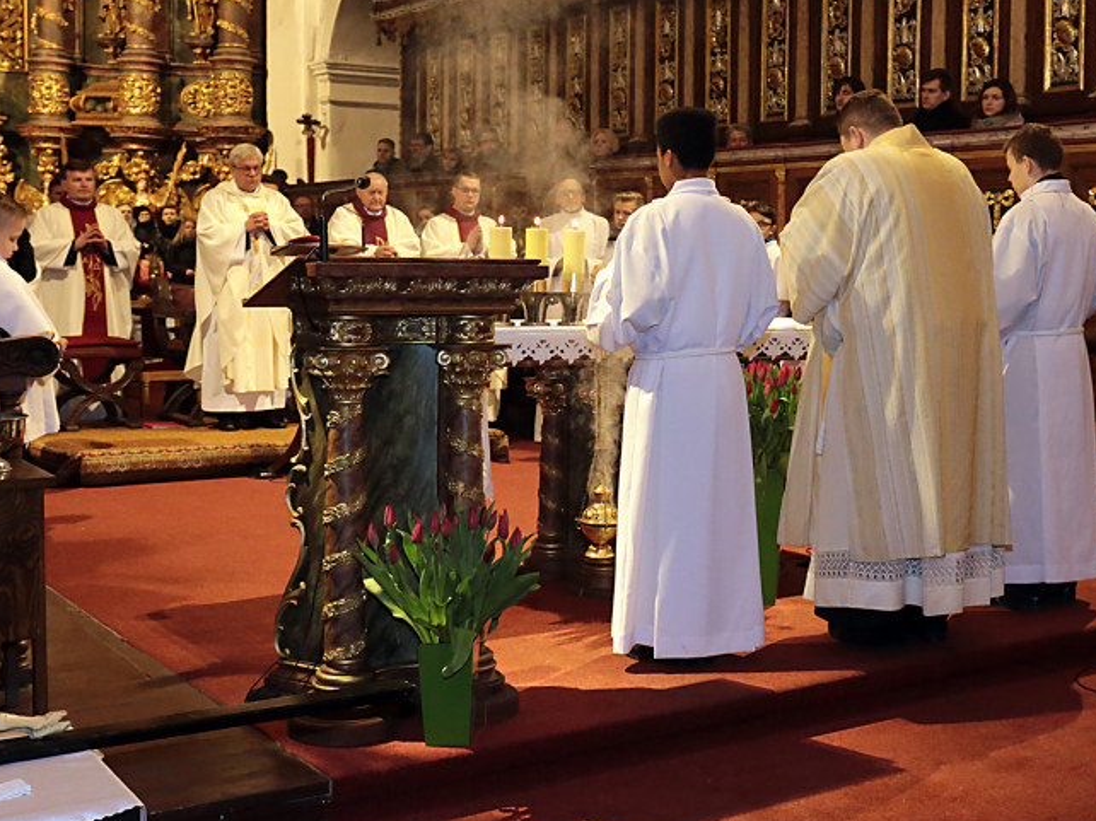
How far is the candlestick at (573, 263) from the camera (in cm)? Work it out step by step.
Edges: (574, 227), (574, 292)
Real size parallel to the image plane ≈ 26.6 cm
Apparent size = 292 − 227 = 65 px
Focal length ≈ 1570 px
Depth = focal length × real size / apparent size = 1570 × 26.6 / 65 = 642.5 cm
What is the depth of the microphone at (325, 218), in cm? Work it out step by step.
Edges: (359, 176), (324, 260)
Real size parallel to the image plane ≈ 24.5 cm
Apparent size = √((359 − 324)² + (260 − 176)²) = 91 px
Depth = focal length × real size / apparent size = 1570 × 24.5 / 91 = 422.7 cm
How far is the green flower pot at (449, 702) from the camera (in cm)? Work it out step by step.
Edges: (446, 643), (446, 748)
Real size parallel to the image plane ≈ 27.0 cm
Apparent size = 748 − 643 = 105 px
Depth = focal length × real size / apparent size = 1570 × 27.0 / 105 = 403.7 cm
